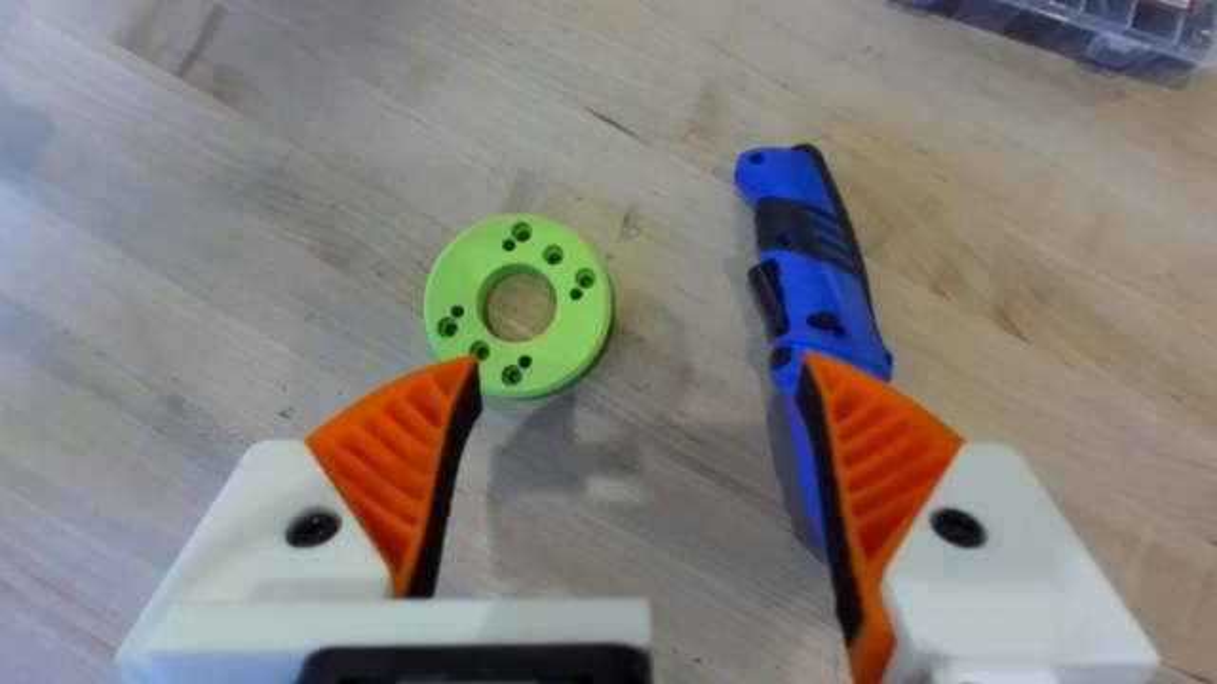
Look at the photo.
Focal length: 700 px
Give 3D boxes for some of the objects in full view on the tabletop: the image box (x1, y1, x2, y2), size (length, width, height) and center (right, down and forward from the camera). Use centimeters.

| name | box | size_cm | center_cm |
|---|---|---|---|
| green plastic ring | [424, 215, 612, 399] | [8.6, 8.0, 2.3] | [-4.1, -1.7, 33.1] |

